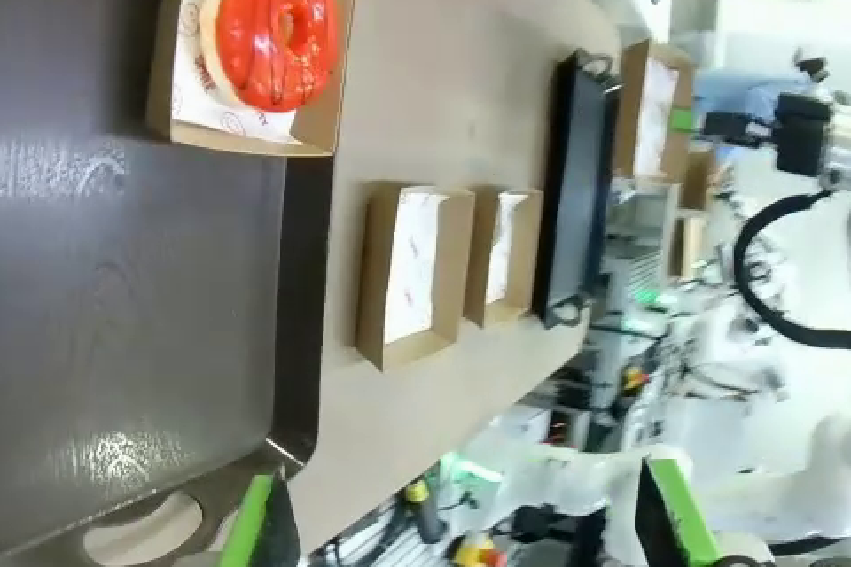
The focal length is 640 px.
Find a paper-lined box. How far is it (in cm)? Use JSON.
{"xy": [419, 225], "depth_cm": 57.1}
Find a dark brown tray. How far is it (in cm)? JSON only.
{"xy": [124, 282], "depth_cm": 29.4}
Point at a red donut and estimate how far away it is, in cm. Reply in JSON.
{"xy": [270, 39], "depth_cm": 31.1}
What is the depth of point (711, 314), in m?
2.875
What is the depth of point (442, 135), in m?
0.592
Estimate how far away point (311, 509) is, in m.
0.479
